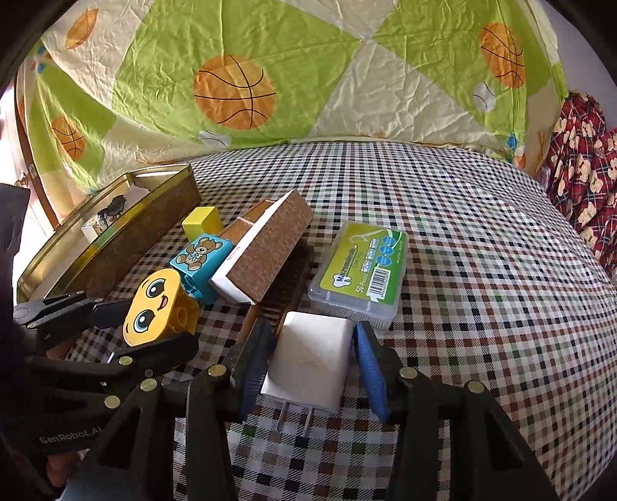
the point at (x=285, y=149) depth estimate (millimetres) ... 409
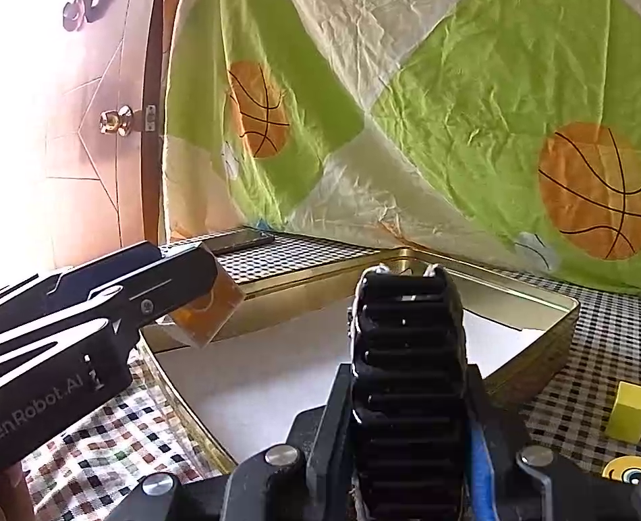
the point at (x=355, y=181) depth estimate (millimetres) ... 595
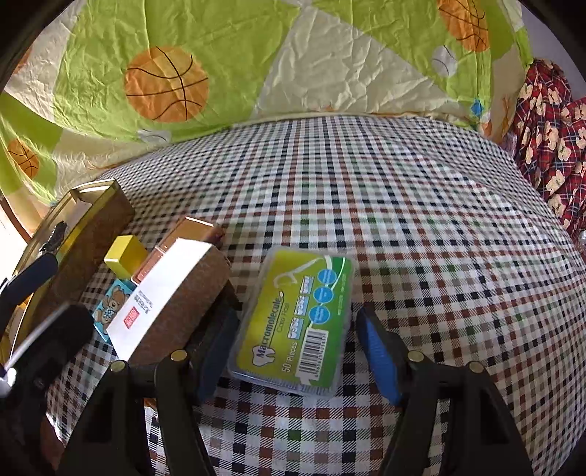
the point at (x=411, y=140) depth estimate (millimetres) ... 264
